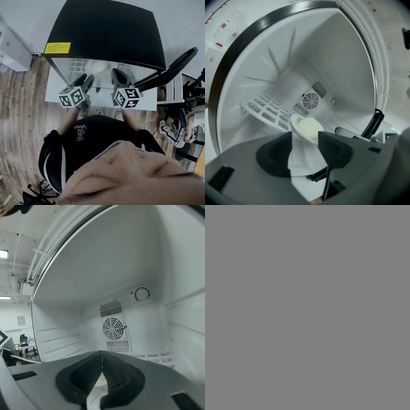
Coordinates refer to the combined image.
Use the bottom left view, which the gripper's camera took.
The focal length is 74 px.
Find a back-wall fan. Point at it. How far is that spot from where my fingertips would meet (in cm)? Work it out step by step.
Where the fingertips would meet: pixel (99, 349), depth ≈ 10.7 cm
Back-wall fan: pixel (112, 327), depth ≈ 25.9 cm
Forward = object depth − fingertip depth = 25.9 − 10.7 = 15.2 cm
Right of the fingertips ≈ 3.9 cm
Down from the fingertips ≈ -0.7 cm
Straight-line distance = √(forward² + right² + down²) = √(15.2² + 3.9² + (-0.7)²) = 15.7 cm
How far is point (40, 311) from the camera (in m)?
0.215
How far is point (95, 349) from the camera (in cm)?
31.5
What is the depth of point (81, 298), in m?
0.274
